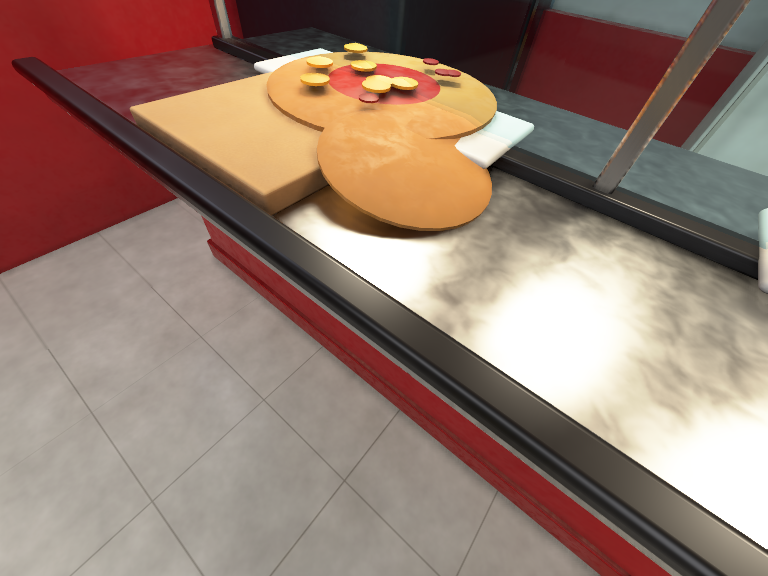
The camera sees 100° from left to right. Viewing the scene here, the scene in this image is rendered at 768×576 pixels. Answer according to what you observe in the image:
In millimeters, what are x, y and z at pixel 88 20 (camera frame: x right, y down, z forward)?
(-1292, -1170, 1403)

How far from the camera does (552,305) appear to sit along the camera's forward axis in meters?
0.533

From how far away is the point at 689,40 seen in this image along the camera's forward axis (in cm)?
50.9

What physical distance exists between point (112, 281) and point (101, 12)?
121.3 cm

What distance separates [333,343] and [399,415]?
0.404m

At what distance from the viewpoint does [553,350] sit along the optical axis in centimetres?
47.7

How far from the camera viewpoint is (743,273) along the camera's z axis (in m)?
0.617

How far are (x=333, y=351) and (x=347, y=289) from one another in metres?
1.015

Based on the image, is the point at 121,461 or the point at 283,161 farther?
the point at 121,461

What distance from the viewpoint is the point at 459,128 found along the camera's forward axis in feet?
2.569

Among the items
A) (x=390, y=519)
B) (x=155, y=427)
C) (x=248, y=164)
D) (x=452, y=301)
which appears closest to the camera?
(x=452, y=301)

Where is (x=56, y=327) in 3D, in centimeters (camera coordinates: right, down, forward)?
(-147.9, 17.8, 144.8)

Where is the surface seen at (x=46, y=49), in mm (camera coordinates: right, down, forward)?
(-1424, -1006, 1354)

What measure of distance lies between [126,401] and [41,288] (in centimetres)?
85.8

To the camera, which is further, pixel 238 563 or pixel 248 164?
pixel 238 563

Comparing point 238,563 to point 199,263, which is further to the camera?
point 199,263

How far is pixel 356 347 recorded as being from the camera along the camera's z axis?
1287 millimetres

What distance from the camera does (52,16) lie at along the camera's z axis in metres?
1.321

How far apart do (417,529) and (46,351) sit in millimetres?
1674

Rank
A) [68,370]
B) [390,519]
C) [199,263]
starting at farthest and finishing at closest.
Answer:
[199,263] → [68,370] → [390,519]

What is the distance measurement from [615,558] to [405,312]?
112.8cm

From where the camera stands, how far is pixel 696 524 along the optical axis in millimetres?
313

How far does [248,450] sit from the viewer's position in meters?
1.190
